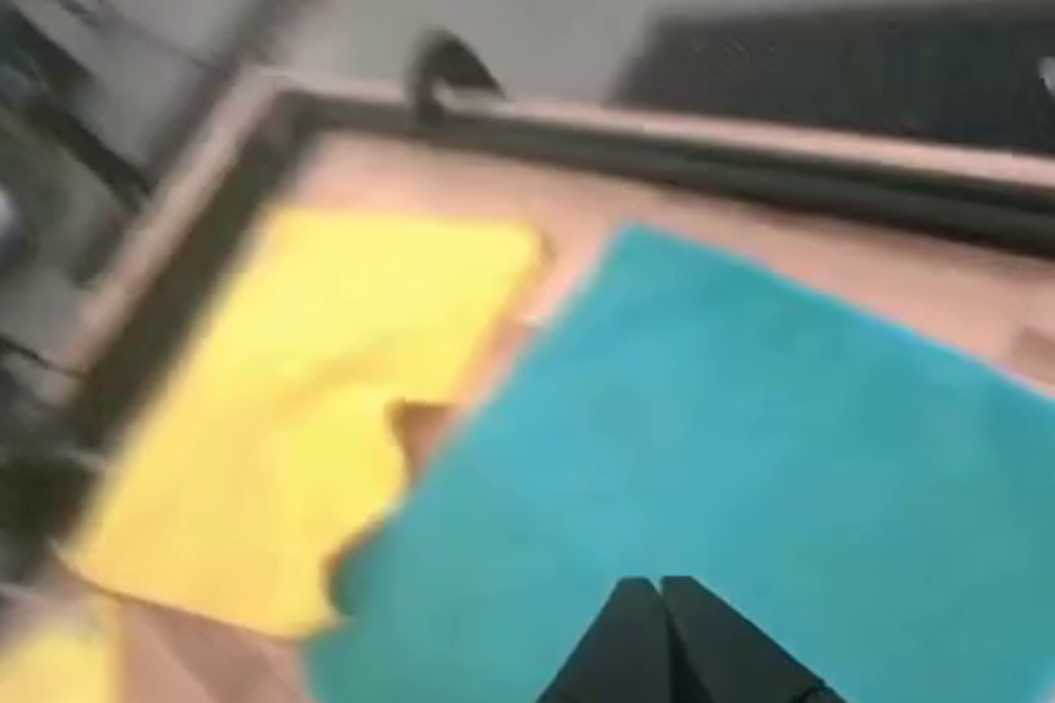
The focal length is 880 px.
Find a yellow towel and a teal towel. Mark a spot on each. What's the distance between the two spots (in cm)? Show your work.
Yellow towel: at (261, 471), depth ≈ 52.7 cm
Teal towel: at (734, 439), depth ≈ 37.4 cm
Gap in the image plane ≈ 25.5 cm
Depth gap = 52.7 − 37.4 = 15.3 cm
Total distance = √(gap in the image plane² + depth gap²) = √(25.5² + 15.3²) = 29.7 cm
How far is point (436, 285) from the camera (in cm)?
52.6
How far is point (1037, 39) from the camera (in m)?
0.707
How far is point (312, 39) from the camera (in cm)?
260.0
